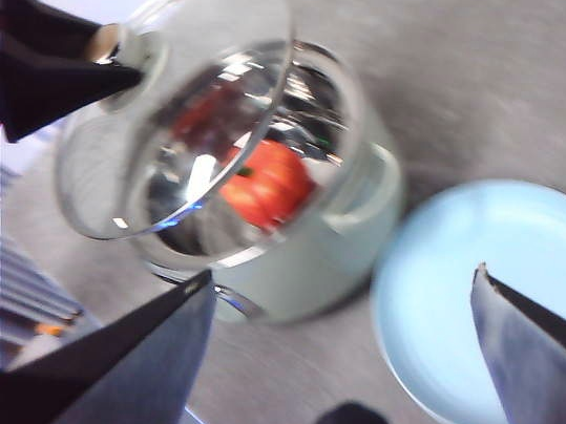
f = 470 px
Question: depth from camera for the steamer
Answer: 35.1 cm

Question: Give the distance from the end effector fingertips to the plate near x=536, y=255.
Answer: 30.0 cm

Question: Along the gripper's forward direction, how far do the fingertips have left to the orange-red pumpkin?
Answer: 26.8 cm

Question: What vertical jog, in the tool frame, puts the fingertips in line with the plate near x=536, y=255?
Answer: Down by 11.7 cm

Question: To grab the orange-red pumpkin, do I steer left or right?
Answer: Left

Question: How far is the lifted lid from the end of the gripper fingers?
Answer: 35.7 cm

